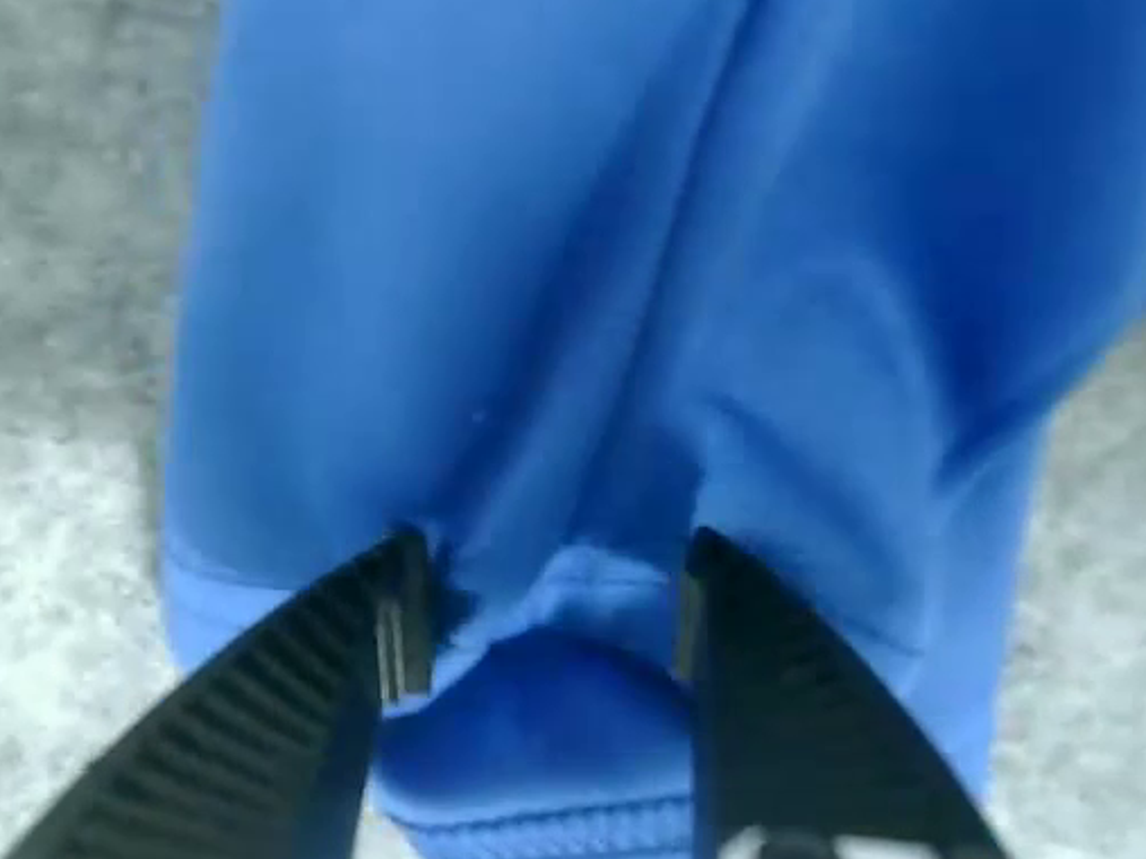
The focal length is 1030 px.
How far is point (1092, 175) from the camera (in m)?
0.122
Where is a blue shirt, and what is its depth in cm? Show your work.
Location: (604, 256)
Opposite edges: (170, 391), (1065, 391)
Apparent size = 1065 − 170 = 895 px
Physical size ≈ 11.7 cm
Depth = focal length × physical size / apparent size = 1030 × 11.7 / 895 = 13.5 cm
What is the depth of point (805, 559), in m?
0.136
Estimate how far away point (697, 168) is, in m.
0.125
